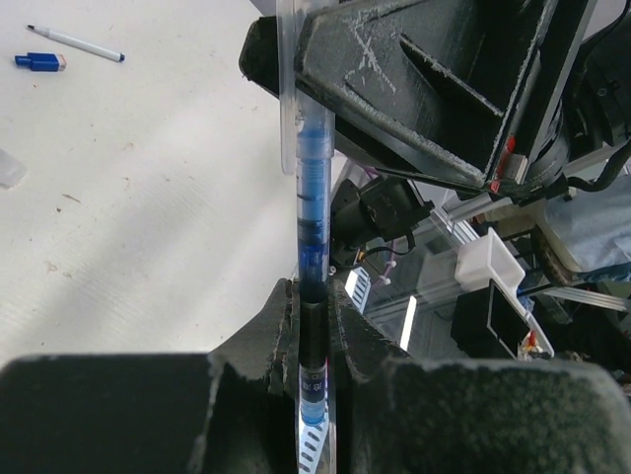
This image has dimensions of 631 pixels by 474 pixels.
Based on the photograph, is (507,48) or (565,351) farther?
(565,351)

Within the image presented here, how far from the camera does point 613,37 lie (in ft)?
0.592

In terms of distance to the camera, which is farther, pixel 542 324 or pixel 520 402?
pixel 542 324

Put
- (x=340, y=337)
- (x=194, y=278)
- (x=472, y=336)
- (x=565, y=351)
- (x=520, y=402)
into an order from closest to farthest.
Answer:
(x=520, y=402) → (x=340, y=337) → (x=194, y=278) → (x=472, y=336) → (x=565, y=351)

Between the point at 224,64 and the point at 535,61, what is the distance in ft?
1.657

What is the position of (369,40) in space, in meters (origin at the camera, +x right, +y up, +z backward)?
(0.013, 0.047, -0.091)

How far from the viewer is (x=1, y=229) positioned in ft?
0.999

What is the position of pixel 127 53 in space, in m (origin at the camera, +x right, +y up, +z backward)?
(-0.220, 0.218, -0.446)

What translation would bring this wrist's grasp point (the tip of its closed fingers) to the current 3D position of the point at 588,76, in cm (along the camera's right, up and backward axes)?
(13.1, 9.7, -3.4)

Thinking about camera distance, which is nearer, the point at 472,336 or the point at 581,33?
the point at 581,33

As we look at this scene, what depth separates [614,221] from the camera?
1494mm

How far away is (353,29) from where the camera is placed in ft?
0.285

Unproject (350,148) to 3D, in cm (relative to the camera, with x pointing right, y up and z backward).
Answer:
(1.2, 3.3, -13.9)

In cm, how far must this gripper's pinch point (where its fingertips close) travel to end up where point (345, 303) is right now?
3.6

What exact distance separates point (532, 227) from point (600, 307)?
1297 mm

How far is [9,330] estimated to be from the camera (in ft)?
0.935

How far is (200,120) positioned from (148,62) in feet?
0.290

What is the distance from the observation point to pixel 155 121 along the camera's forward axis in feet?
1.436

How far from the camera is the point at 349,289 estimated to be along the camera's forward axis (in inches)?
21.86

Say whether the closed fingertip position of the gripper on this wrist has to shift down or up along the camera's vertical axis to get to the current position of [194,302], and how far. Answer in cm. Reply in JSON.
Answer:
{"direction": "down", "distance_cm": 4.4}

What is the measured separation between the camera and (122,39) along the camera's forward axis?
1.471 feet

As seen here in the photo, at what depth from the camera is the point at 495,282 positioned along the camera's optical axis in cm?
70.8

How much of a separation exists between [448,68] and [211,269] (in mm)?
346

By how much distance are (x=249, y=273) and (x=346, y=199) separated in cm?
22.6

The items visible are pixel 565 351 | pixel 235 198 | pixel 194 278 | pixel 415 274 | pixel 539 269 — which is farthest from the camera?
pixel 565 351

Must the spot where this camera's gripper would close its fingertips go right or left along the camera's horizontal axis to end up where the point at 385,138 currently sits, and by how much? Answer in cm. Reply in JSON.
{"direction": "right", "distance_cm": 1.9}

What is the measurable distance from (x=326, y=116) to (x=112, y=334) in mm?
313
